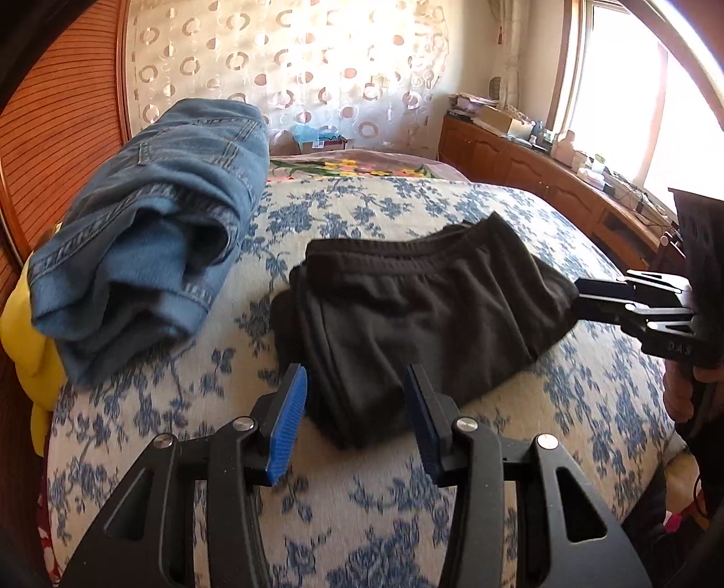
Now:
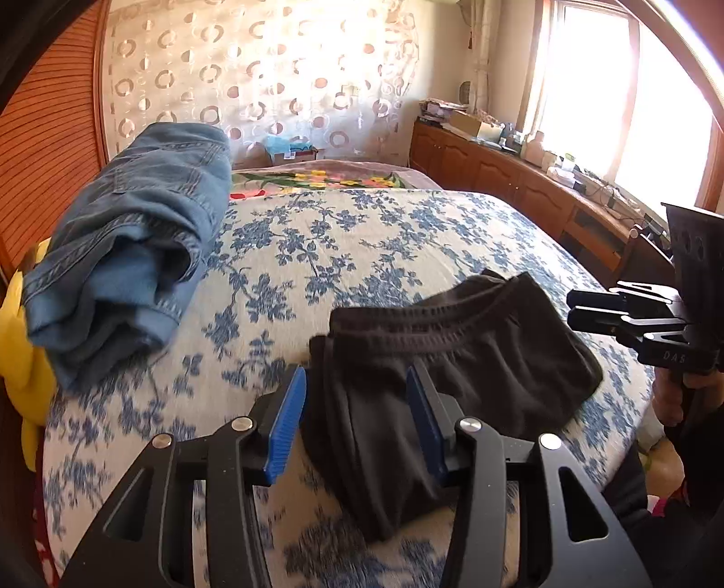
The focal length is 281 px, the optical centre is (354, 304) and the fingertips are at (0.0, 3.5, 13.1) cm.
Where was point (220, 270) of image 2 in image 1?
[255, 254]
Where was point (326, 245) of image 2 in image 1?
[371, 233]
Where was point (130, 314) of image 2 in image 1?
[152, 300]
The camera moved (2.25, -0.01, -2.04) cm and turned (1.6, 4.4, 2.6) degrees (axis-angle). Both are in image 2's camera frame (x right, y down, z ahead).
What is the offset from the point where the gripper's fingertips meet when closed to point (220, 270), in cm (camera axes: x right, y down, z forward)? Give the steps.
Match in image 1: (255, 254)
Lens distortion: small
Without the rotation = (255, 254) rotated by (-1.6, -4.4, -2.6) degrees = (228, 266)
Shift in x = 228 − 220 = 8 px, too small to triangulate
Depth by eye ≈ 24.0 cm
Right of the camera ≈ -12.5 cm
Down from the camera ≈ -3.2 cm
From the fingertips = (right, down, depth) − fingertips = (-12.5, -3.2, 24.0) − (0.0, 3.5, 13.1) = (-12.5, -6.7, 10.9) cm
If I closed now, would that point be between the fingertips? no
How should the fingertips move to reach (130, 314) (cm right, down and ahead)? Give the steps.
Match in image 1: (152, 300)
Lens distortion: too large to triangulate
Depth by eye ≈ 13.5 cm
Right of the camera ≈ -14.2 cm
Down from the camera ≈ 0.6 cm
From the fingertips = (right, down, depth) − fingertips = (-14.2, 0.6, 13.5) − (0.0, 3.5, 13.1) = (-14.2, -2.9, 0.4) cm
If I closed now, would that point be between the fingertips? no
